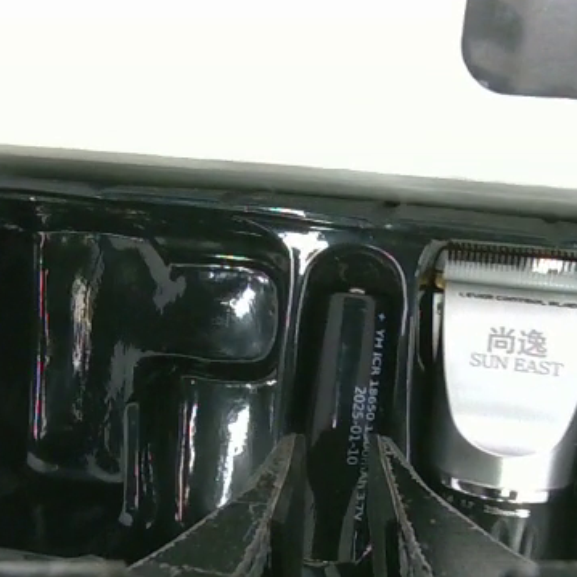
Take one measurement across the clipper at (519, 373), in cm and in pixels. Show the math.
Actual size: about 6.2 cm
Edge pixels: (510, 512), (527, 252)
Size in the image = sqrt((527 - 510)^2 + (512 - 252)^2) = 261 px
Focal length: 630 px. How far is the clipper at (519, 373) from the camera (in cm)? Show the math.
Depth = focal length * actual size / size in the image = 630 * 6.2 / 261 = 15.0 cm
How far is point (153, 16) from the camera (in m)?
0.14
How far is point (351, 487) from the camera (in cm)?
15.5
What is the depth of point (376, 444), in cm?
13.9
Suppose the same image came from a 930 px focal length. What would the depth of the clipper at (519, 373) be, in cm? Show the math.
Depth = focal length * actual size / size in the image = 930 * 6.2 / 261 = 22.1 cm
